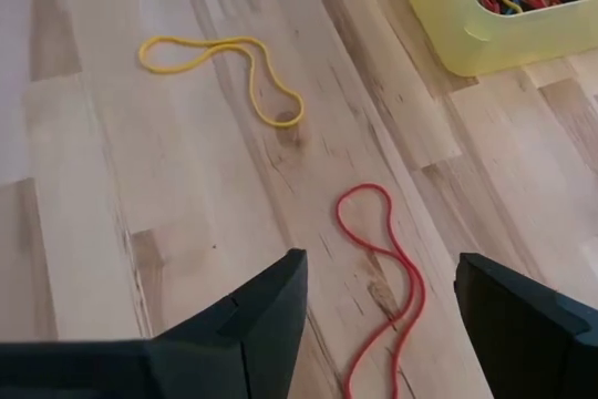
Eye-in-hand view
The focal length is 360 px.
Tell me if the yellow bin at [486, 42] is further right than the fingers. yes
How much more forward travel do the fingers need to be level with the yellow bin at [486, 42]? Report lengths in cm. 15.9cm
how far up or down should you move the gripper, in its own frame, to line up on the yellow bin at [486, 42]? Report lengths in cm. up 7.0cm
